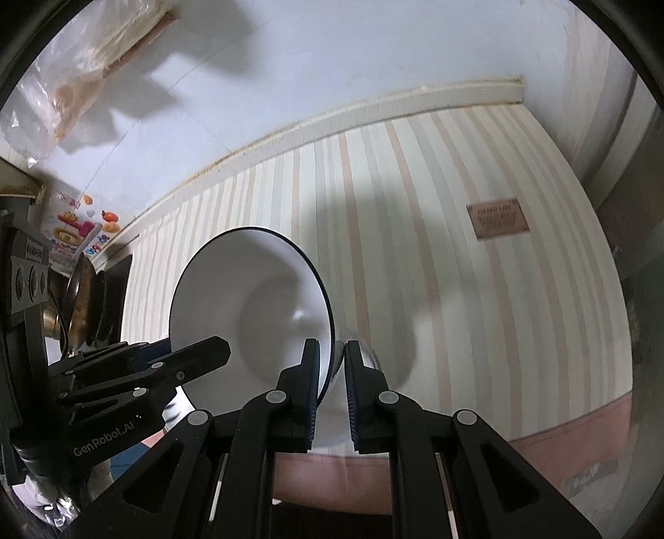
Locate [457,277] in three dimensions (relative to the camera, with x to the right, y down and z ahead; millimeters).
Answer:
(135, -2, 252)

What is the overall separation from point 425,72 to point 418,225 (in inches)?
9.95

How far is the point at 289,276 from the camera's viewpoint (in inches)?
6.13

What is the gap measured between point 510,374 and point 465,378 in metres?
0.050

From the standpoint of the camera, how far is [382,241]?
298mm

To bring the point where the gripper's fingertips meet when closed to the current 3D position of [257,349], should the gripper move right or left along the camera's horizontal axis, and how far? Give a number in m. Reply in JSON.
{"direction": "left", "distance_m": 0.052}

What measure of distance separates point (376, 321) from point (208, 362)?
7.48 inches

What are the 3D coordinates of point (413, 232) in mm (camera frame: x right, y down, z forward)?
(96, -54, 286)

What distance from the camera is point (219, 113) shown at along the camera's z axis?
1.079 ft

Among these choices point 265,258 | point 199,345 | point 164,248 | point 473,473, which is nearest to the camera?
point 473,473

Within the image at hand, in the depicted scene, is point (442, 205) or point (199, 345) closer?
point (199, 345)

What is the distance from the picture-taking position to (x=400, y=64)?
0.871ft

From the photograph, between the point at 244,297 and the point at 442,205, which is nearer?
the point at 244,297

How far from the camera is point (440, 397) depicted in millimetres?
223

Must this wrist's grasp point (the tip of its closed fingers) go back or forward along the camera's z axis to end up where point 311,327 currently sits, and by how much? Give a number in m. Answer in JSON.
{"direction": "forward", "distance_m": 0.027}

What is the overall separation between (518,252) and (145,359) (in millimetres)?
347

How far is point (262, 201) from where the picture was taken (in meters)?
0.400

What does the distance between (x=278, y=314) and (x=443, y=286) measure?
18.0 cm

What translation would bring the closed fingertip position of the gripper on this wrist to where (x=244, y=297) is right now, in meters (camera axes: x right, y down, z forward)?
(-0.057, -0.025, 0.031)

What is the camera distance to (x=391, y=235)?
296mm

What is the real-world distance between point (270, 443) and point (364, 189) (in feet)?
1.057

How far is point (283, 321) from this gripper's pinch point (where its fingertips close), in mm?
47

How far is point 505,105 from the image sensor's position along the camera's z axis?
280 millimetres

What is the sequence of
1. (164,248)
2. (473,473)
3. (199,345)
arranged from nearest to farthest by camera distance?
(473,473) < (199,345) < (164,248)

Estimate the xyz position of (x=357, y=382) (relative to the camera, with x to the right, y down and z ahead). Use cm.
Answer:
(0.9, 3.6, 8.5)

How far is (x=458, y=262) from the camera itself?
0.256m

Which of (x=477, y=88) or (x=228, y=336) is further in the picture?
(x=477, y=88)
